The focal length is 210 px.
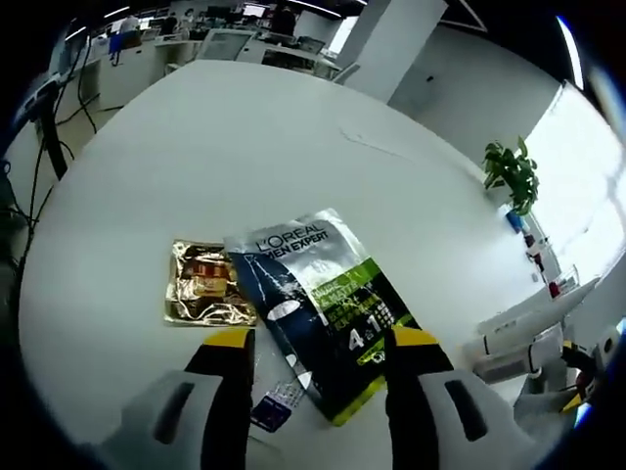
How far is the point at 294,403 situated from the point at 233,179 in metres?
0.21

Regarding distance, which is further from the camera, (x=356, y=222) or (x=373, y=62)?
(x=373, y=62)

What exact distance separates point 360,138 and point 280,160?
219 mm

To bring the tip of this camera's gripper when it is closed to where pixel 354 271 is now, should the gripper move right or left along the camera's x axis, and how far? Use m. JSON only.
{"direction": "right", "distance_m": 0.036}

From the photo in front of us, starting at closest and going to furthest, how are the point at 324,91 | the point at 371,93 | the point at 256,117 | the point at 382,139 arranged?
the point at 256,117 < the point at 382,139 < the point at 324,91 < the point at 371,93

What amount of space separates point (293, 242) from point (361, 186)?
145 mm

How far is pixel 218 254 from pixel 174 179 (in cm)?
10.1

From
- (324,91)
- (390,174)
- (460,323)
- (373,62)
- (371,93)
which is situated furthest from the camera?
(371,93)

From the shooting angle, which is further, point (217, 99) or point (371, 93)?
point (371, 93)

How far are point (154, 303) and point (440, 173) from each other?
0.64m

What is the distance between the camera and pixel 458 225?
339 millimetres

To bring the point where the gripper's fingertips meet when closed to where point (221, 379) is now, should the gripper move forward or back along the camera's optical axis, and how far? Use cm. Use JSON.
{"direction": "back", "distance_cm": 6.5}

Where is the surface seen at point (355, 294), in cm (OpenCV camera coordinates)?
(3.2, 5.0, 16.6)

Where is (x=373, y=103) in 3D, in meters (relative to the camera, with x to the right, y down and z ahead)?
(0.240, -0.557, 0.729)

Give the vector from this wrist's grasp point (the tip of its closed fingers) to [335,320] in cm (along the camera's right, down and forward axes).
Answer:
(1.6, 1.5, 2.2)

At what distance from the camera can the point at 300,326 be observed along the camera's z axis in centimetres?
13.4

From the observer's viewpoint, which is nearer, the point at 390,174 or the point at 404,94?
the point at 390,174

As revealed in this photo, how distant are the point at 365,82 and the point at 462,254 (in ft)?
9.33

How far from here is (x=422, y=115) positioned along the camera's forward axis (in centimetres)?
253.4

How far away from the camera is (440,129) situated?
230.3 centimetres

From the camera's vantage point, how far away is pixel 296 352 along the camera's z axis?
12.2 centimetres

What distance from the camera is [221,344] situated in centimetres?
8.3

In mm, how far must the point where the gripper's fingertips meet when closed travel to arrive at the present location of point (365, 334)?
56

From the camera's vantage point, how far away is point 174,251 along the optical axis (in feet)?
0.43

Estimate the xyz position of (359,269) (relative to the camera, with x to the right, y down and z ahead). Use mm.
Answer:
(38, 32, 181)

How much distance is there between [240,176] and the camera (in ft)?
0.66

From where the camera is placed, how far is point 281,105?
1.176ft
